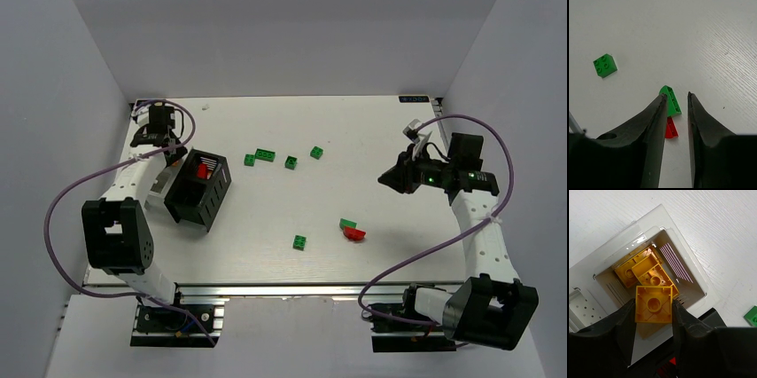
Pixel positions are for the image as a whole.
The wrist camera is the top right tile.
Along the gripper's forward direction, how far do the fingertips have left to the green wedge brick at (674, 101)? Answer in a sentence.
That'd be 10.2 cm.
Along the gripper's forward direction, how far do the fingertips have left to the red brick at (670, 127)? Answer in a sentence.
That'd be 6.4 cm.
What lateral correction lines the TCP up with the green wedge brick at (674, 101)? Tell me briefly.
1.4 cm left, more or less.
teleop check: sideways distance from claw to the red brick at (670, 127)? Tell me briefly.
1.9 cm left, roughly.
